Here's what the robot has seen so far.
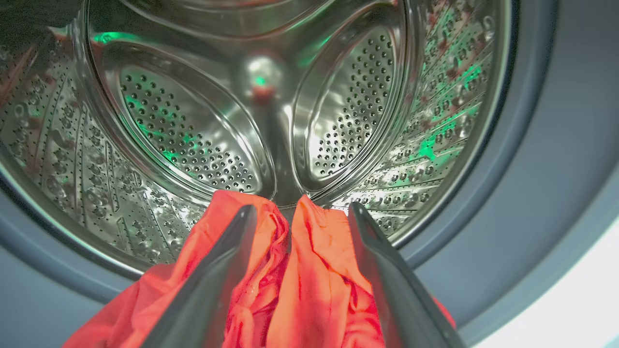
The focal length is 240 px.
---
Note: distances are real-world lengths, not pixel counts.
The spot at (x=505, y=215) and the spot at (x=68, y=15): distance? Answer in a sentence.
It's about 39.5 cm.
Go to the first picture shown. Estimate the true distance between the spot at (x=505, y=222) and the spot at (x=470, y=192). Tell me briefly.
About 2.9 cm, straight-line.
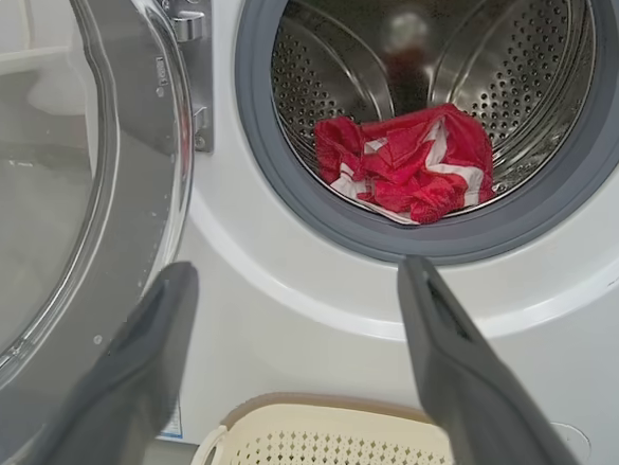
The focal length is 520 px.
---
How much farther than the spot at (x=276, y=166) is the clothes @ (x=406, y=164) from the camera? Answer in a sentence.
Depth difference is 9.4 cm.
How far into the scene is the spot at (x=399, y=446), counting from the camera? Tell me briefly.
53.5 cm from the camera.
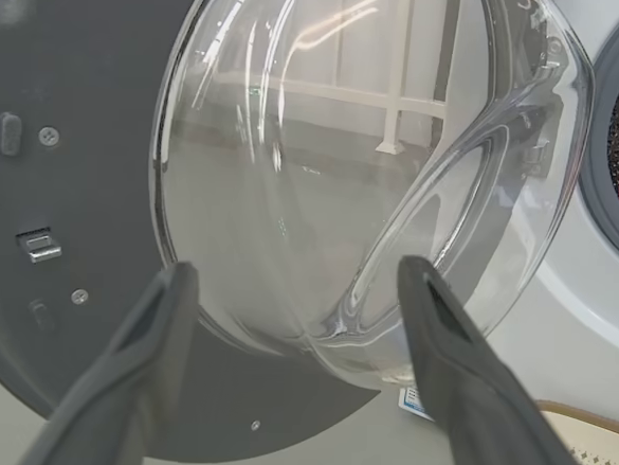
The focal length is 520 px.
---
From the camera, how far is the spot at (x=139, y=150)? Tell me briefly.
Roughly 20.6 cm from the viewpoint.
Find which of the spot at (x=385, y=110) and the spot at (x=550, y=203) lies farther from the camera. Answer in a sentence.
The spot at (x=550, y=203) sits farther back.
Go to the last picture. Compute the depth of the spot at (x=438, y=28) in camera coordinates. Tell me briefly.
28.0 cm or so.
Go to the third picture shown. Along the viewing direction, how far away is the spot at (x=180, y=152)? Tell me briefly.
21.7 cm or so.
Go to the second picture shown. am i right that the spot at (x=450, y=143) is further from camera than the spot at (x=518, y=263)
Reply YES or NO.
YES.
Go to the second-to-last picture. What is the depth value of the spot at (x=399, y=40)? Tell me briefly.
Somewhere near 64.7 cm.
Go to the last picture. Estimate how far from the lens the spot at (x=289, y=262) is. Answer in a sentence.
It's roughly 24.9 cm from the lens.
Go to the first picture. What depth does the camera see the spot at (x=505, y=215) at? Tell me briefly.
About 12.4 cm.
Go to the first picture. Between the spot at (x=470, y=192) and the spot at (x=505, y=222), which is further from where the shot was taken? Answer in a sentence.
The spot at (x=470, y=192) is more distant.
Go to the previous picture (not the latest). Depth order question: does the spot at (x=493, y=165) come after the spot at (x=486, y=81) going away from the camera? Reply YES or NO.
NO.
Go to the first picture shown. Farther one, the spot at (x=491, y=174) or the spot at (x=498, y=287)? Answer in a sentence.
That would be the spot at (x=491, y=174).
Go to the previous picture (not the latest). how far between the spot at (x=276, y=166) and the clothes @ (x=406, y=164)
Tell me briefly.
About 15.9 cm, straight-line.
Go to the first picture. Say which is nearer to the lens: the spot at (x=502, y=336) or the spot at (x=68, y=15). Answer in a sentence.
It looks like the spot at (x=502, y=336) is nearer.
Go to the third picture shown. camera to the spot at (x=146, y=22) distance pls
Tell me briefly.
Close to 18.8 cm.
